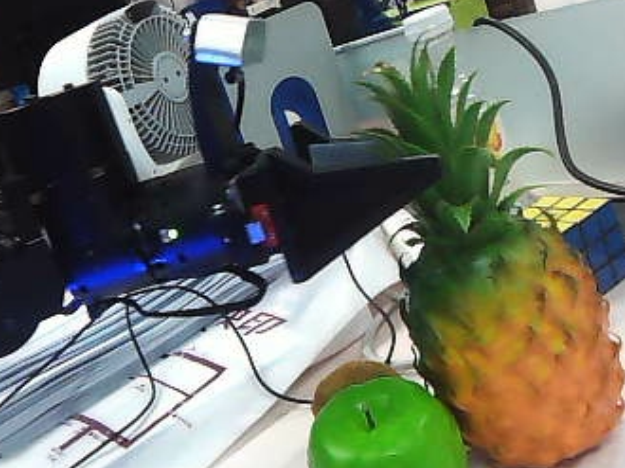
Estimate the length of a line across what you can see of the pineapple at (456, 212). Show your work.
Real span ≈ 21.2 cm
Edges: (393, 69), (565, 457)
Apparent span = √((565 - 393)² + (457 - 69)²) = 424 px
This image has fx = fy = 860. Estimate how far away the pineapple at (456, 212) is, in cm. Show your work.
Distance = focal length × real span / apparent span = 860 × 21.2 / 424 = 43.0 cm
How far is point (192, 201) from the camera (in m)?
0.432
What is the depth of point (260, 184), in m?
0.395
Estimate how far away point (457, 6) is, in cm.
106.0
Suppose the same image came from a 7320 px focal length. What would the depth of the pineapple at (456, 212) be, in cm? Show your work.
Distance = focal length × real span / apparent span = 7320 × 21.2 / 424 = 366.0 cm
